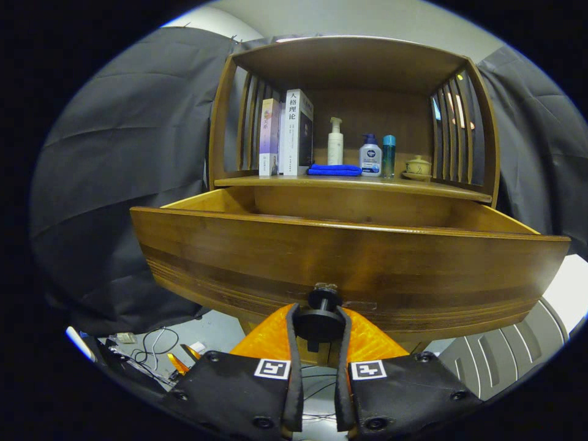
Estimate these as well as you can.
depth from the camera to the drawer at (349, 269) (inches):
6
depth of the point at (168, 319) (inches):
32
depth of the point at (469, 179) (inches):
12
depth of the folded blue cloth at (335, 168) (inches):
19
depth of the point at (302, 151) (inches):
19
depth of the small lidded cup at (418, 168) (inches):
18
